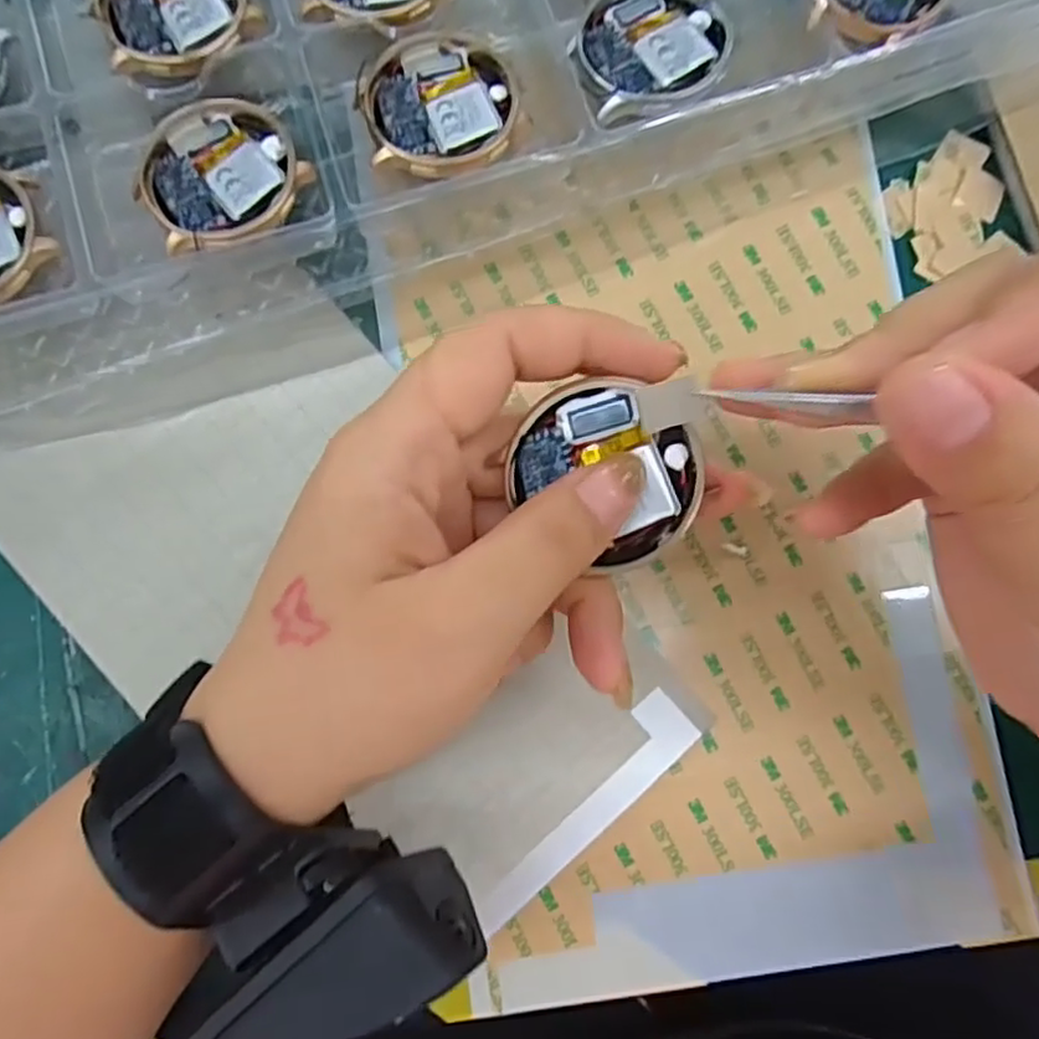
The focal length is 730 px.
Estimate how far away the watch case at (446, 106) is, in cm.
21.2
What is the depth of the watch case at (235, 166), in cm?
21.0
